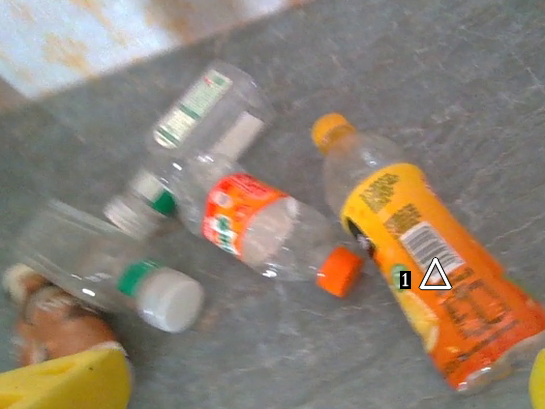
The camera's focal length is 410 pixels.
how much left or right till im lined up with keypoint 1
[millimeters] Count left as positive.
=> -56
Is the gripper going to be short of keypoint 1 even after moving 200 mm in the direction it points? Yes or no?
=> no
